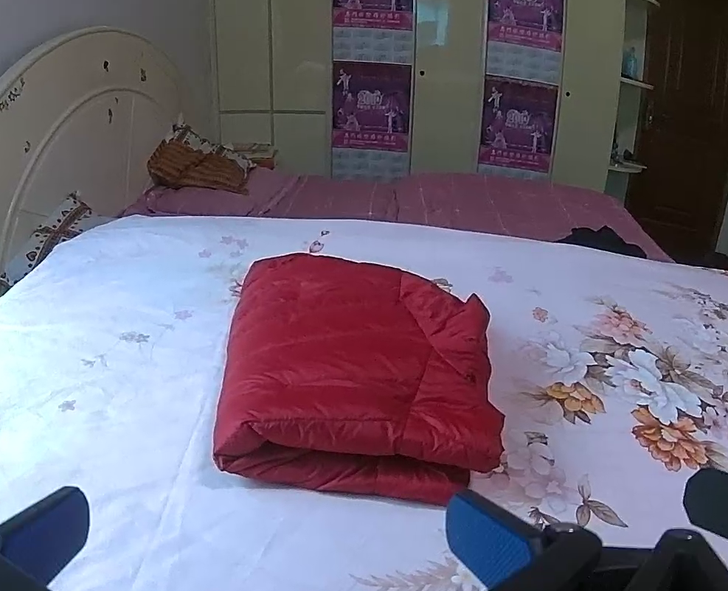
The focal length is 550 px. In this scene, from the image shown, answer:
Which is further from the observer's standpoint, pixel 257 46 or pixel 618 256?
pixel 257 46

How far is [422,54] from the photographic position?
8.205 feet

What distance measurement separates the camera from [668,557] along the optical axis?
78 mm

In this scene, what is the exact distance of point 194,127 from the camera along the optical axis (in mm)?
2235

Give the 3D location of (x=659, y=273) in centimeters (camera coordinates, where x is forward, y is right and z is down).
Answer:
(90.9, 54.9, -5.5)

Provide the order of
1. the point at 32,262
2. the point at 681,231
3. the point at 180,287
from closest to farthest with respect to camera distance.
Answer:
1. the point at 180,287
2. the point at 32,262
3. the point at 681,231

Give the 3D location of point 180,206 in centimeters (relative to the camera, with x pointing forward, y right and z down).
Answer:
(175.4, -60.5, -30.9)

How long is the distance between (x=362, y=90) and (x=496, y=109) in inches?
26.59

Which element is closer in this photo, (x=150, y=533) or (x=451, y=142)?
(x=150, y=533)

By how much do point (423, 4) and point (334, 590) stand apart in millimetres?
2635

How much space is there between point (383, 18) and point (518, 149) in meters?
0.93

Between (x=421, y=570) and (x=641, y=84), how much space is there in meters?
3.13

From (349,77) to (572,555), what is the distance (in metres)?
2.73

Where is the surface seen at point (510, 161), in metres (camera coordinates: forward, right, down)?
(2.728, 0.774, -0.700)

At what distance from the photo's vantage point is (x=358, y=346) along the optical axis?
1.503 feet

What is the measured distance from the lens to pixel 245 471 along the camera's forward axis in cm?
39.2

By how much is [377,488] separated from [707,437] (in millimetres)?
385

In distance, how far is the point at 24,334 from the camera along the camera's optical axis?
553mm

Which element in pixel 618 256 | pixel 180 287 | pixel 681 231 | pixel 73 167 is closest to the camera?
pixel 180 287

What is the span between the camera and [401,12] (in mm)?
2407

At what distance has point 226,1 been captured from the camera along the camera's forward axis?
2370mm

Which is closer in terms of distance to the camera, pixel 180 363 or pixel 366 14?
pixel 180 363

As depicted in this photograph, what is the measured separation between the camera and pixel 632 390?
56.9cm
